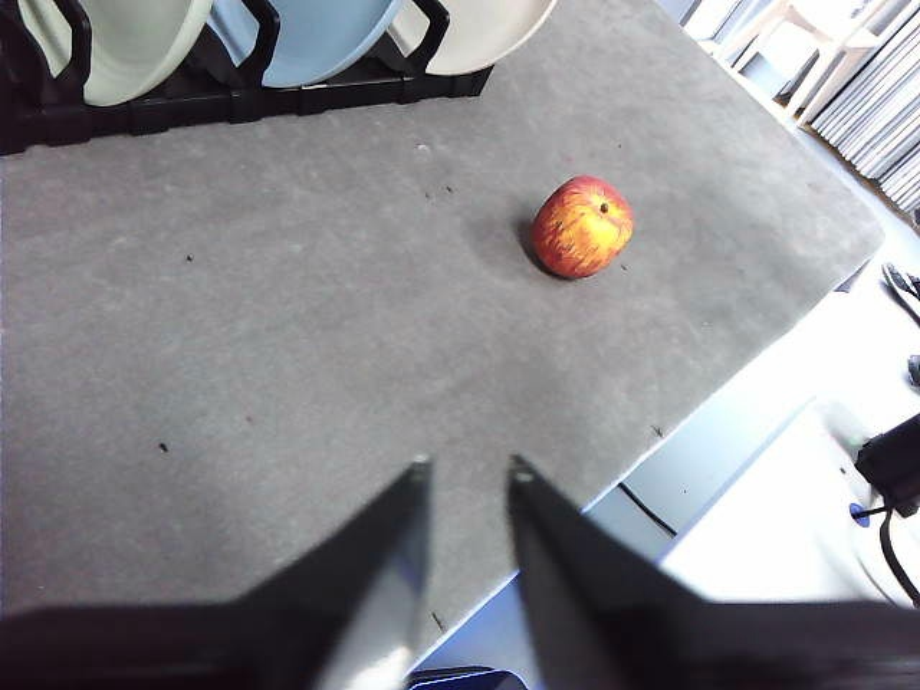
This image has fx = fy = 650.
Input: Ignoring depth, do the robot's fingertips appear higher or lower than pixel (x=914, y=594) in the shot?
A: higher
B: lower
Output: A
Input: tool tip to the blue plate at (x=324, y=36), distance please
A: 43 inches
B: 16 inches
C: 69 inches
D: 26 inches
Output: B
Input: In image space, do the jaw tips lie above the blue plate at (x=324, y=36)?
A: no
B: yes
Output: A
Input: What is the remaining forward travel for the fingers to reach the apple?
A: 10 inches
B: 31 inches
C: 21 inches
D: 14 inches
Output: D
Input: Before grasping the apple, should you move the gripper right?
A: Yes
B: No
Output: A
